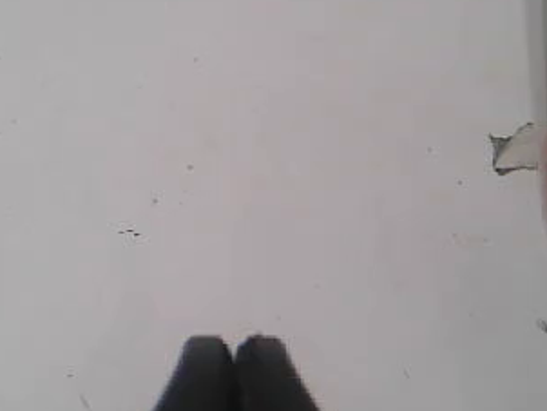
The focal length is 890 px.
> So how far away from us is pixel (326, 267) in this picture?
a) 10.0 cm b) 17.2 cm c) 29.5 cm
c) 29.5 cm
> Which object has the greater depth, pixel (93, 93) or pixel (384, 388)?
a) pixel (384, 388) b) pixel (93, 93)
b) pixel (93, 93)
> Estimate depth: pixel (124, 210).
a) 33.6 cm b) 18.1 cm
a) 33.6 cm
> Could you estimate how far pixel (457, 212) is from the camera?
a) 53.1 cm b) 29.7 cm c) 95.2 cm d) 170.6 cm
b) 29.7 cm
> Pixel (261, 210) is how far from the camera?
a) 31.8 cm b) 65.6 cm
a) 31.8 cm
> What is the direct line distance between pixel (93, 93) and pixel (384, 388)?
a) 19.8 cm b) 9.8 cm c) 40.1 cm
a) 19.8 cm
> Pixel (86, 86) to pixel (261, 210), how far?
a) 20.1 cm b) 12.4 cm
b) 12.4 cm
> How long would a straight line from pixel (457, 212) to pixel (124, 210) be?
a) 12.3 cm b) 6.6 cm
a) 12.3 cm
